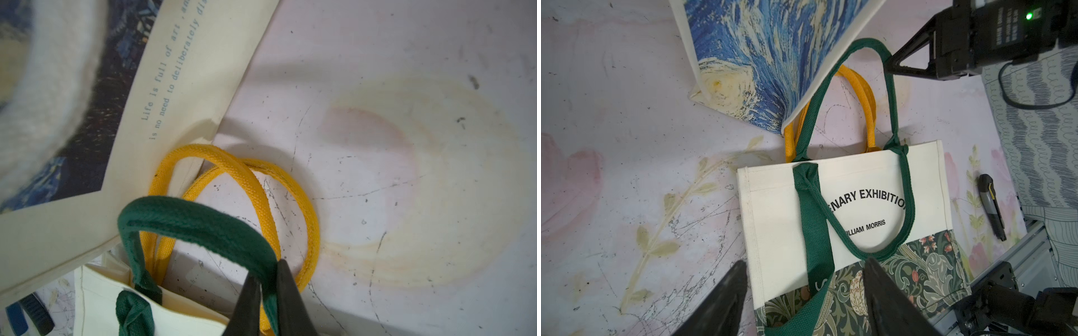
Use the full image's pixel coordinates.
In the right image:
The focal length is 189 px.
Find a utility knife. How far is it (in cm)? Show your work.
Position in the image: (991, 210)
Edges: (982, 174), (998, 238)
Size in pixels = √((998 - 982)² + (238 - 174)²) = 66 px
True size ≈ 14.9 cm
Depth = focal length · true size / size in pixels = 189 · 14.9 / 66 = 42.7 cm
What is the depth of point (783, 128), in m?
0.273
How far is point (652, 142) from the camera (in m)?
0.234
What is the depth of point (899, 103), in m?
0.388
